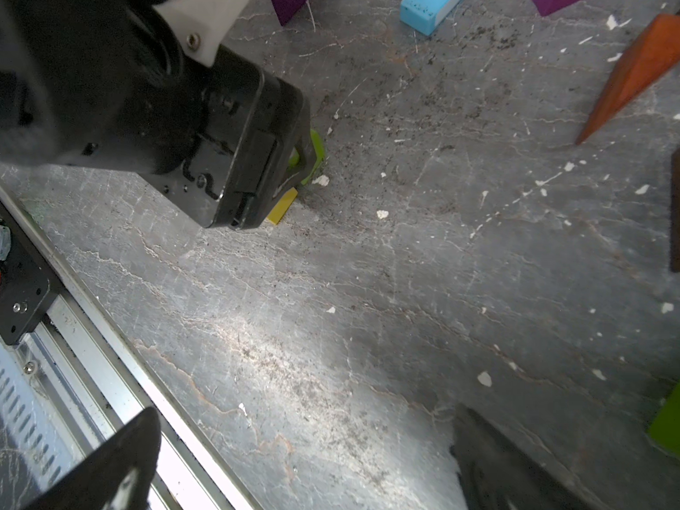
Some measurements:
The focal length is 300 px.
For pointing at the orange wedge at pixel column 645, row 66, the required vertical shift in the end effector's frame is up.
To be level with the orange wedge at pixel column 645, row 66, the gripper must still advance 117 millimetres.
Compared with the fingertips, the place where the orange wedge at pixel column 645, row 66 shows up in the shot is higher.
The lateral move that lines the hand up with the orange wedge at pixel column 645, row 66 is 172 millimetres to the right.
